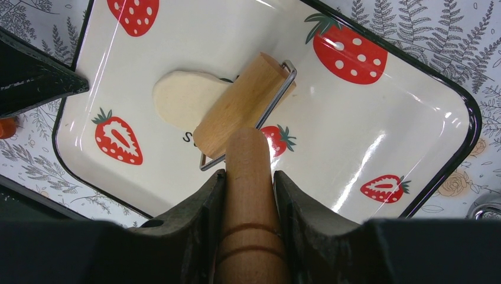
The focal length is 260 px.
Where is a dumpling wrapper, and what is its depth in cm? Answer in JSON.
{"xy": [186, 100], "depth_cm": 24.9}
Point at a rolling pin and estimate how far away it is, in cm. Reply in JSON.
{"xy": [239, 106], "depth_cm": 21.7}
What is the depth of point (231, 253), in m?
0.095
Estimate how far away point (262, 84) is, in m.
0.207
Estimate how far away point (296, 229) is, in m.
0.082
